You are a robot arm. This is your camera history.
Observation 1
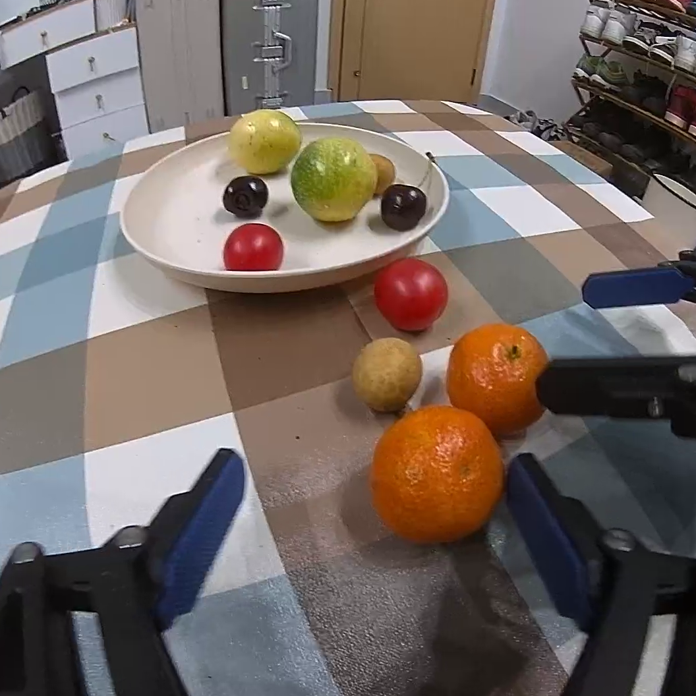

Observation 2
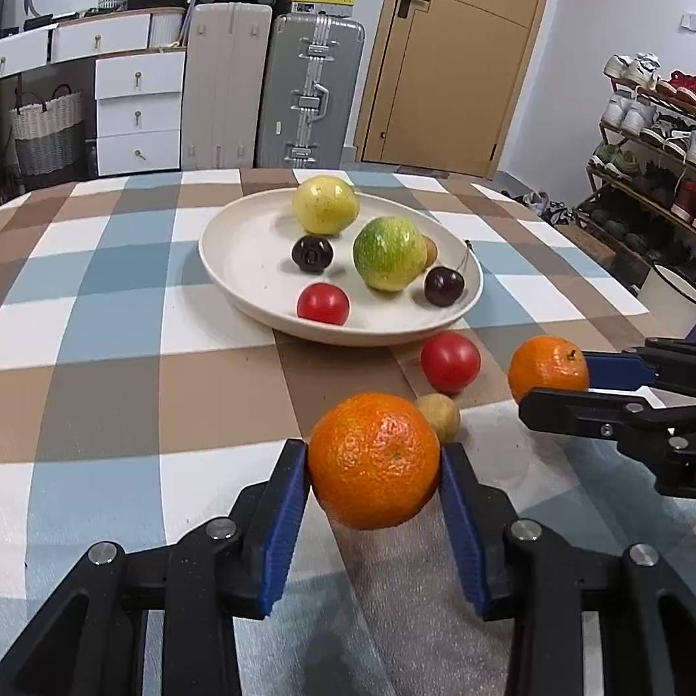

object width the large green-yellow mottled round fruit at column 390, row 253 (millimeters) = 49
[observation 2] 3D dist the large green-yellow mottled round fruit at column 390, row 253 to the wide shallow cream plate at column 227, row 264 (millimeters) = 111
